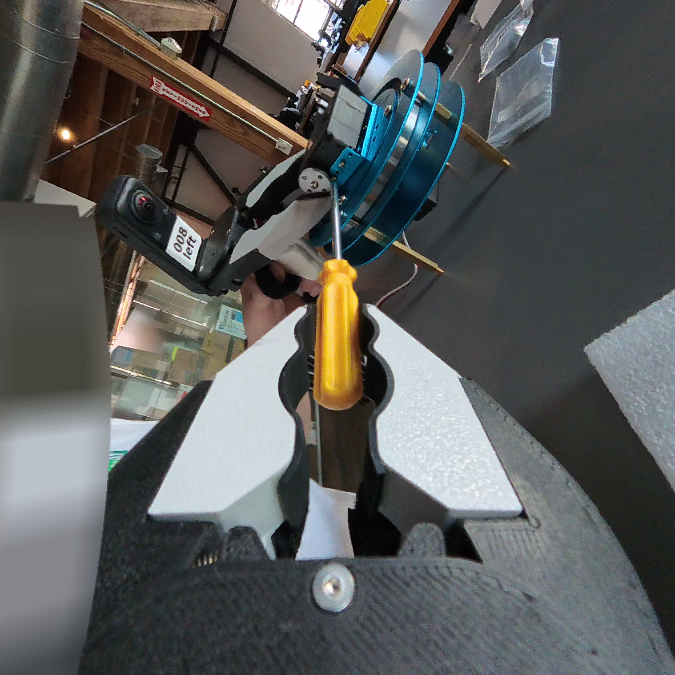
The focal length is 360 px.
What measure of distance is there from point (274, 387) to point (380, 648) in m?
0.059

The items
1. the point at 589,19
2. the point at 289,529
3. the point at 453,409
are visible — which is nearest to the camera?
the point at 453,409

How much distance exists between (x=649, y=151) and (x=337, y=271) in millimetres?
128

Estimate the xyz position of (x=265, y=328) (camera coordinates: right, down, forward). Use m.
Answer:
(-0.068, -0.008, 0.334)

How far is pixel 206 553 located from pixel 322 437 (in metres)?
1.781

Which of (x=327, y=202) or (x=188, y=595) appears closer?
(x=188, y=595)

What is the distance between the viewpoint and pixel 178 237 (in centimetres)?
30.5

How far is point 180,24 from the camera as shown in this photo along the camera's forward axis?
15.739 feet

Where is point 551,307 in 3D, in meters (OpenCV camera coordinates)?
(0.090, -0.012, 0.150)

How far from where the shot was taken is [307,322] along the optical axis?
0.125 metres

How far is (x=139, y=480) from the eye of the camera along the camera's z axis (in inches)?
2.72

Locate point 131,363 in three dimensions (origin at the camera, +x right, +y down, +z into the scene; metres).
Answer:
(-1.486, 0.195, 2.578)

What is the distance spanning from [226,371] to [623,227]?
15.3cm

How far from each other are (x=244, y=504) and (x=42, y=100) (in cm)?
302.7

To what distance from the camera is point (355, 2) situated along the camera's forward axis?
4.665 meters

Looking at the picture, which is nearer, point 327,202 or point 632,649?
point 632,649

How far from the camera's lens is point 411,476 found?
7.0 cm

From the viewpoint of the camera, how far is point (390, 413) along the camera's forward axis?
0.084m

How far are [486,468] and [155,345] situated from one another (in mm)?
3093

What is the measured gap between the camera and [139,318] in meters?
2.913

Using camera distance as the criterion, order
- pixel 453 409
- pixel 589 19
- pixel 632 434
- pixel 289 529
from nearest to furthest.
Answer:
pixel 453 409, pixel 632 434, pixel 289 529, pixel 589 19

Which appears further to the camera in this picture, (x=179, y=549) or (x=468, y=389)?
(x=468, y=389)

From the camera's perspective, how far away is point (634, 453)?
0.108 m
